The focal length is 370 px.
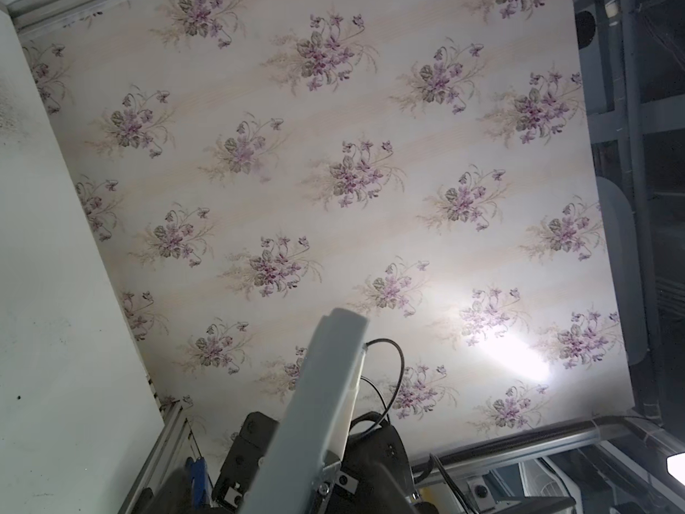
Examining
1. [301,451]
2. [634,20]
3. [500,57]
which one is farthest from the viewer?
[634,20]

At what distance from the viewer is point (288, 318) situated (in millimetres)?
767

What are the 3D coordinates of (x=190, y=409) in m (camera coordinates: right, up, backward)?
(-0.334, -0.313, -0.755)

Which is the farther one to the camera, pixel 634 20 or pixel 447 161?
pixel 634 20

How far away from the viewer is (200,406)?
29.89 inches

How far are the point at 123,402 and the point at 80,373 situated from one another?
110 millimetres

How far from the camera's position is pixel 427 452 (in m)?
0.855

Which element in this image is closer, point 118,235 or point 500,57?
point 118,235

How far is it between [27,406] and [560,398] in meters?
0.974

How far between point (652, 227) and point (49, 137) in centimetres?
291.3

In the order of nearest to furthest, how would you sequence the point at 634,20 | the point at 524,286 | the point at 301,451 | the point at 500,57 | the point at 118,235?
the point at 301,451 < the point at 118,235 < the point at 500,57 < the point at 524,286 < the point at 634,20

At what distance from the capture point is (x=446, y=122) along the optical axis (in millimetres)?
757

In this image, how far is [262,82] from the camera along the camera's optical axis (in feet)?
2.240

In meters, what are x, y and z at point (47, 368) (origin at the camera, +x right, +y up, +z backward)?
(-0.369, -0.130, -0.403)

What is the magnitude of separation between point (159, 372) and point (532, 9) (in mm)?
968

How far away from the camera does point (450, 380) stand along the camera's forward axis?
0.842m

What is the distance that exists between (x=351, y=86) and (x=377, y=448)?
1.951 feet

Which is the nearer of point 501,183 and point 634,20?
point 501,183

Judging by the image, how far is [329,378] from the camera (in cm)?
8.6

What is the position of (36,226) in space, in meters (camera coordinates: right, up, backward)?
(-0.425, 0.040, -0.452)

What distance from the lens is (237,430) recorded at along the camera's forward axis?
0.783 meters

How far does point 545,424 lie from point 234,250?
0.762 metres

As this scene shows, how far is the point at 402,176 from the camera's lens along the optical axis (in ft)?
2.494
